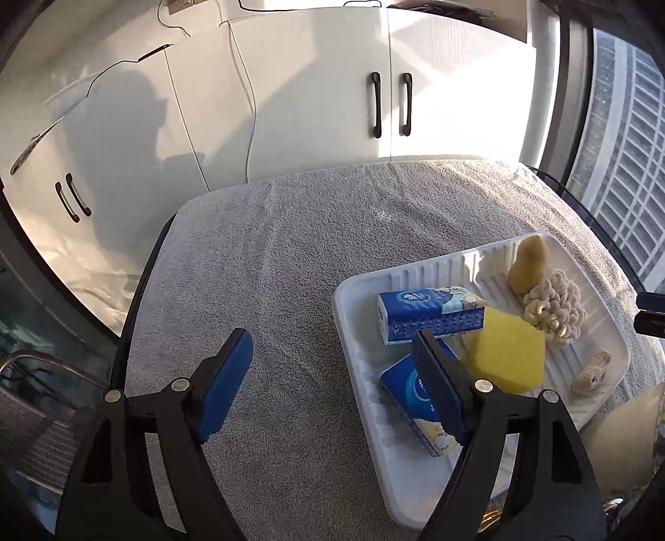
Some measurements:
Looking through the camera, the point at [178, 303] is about 241mm away.
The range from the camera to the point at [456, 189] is 338mm.
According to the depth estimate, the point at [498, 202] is 314mm from the camera.
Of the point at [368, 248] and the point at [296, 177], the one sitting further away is the point at [296, 177].
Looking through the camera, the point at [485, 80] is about 355mm away.
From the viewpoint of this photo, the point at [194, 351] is 205mm away.
